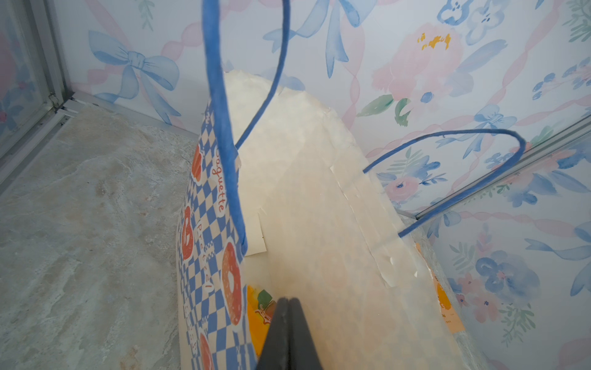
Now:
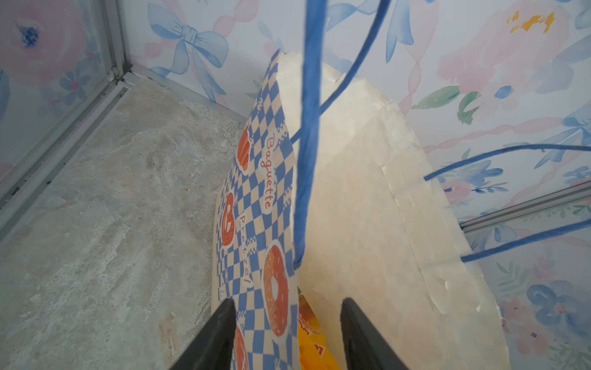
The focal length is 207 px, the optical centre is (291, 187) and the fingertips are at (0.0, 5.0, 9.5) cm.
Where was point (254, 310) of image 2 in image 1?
[216, 312]
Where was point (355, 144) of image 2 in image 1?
[306, 150]
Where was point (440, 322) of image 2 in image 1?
[391, 294]
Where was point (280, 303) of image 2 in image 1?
[236, 293]
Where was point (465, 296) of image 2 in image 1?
[406, 266]
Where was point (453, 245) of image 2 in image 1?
[391, 224]
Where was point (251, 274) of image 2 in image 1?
[211, 278]
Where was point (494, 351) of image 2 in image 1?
[432, 307]
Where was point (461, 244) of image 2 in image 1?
[397, 223]
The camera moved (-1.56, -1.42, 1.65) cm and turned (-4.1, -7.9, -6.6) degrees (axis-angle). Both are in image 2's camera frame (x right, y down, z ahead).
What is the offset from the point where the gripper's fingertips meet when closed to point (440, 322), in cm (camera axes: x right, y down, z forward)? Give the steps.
In image 1: (391, 294)
Lens distortion: small
Corrected for the turn = (391, 294) rotated by (4.1, 7.9, 6.6) degrees = (411, 296)
Disparity in x = 411 − 440 = -29 px
Pixels from centre = 411 − 291 = 120 px
Depth = (focal length × move right − pixels from centre × move ahead) / disparity = (207 × (-1.56) − 120 × 1.65) / (-29) = (-322.92 − 198) / (-29) = -520.92 / (-29) = 18.0 cm
Right of the camera ≈ 13.0 cm
Down from the camera ≈ 10.9 cm
From the fingertips = (right, down, depth) − fingertips = (13.0, 10.9, 18.0) − (0.0, 5.0, 9.5) = (13.0, 5.9, 8.5) cm
Would the fingertips close on that exact spot? no
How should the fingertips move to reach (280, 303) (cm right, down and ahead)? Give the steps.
In image 1: (236, 293)
Lens distortion: small
Corrected for the turn = (236, 293) rotated by (4.1, 7.9, 6.6) degrees = (257, 267)
Disparity in y = 267 − 303 = -36 px
Pixels from centre = 267 − 187 = 80 px
Depth = (focal length × move down − pixels from centre × move ahead) / disparity = (207 × (-1.42) − 80 × 1.65) / (-36) = (-293.94 − 132) / (-36) = -425.94 / (-36) = 11.8 cm
Right of the camera ≈ -0.6 cm
Down from the camera ≈ 6.2 cm
From the fingertips = (right, down, depth) − fingertips = (-0.6, 6.2, 11.8) − (0.0, 5.0, 9.5) = (-0.6, 1.2, 2.3) cm
Would the fingertips close on that exact spot? no
